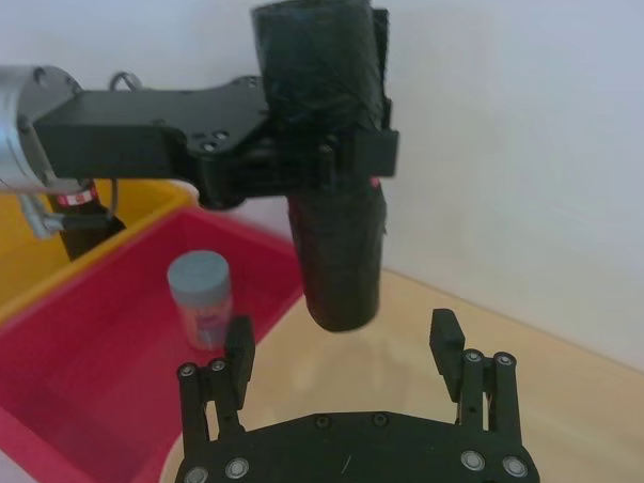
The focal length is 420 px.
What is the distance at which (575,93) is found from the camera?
229 mm

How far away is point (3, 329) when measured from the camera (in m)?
0.31

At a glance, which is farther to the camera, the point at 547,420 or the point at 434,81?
the point at 547,420

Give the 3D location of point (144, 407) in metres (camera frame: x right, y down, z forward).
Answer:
(-0.144, 0.135, 0.338)

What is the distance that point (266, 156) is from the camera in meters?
0.15

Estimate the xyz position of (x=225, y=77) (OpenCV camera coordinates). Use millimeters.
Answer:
(-82, -139, 358)

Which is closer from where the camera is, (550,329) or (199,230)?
(550,329)

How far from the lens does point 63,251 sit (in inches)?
18.42

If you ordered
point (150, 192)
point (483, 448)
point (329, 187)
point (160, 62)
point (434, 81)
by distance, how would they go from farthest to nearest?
point (150, 192) > point (160, 62) > point (434, 81) > point (329, 187) > point (483, 448)

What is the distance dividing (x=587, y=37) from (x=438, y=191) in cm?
12.9

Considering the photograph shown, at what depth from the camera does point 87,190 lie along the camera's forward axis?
1.321 ft

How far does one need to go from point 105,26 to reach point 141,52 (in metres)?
0.04

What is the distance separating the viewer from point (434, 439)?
10.4cm

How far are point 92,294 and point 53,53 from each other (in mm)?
283

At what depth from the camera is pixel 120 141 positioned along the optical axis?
0.17 meters

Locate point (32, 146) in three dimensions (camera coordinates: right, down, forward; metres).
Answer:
(-0.116, -0.038, 0.169)

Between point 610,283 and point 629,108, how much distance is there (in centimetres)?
11.5

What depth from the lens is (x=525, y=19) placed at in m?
0.23

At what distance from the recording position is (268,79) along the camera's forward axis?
15.3 cm

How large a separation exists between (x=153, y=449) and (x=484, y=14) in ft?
1.21

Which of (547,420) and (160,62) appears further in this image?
(160,62)

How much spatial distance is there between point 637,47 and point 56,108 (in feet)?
0.89

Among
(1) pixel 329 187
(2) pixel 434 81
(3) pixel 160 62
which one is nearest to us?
(1) pixel 329 187
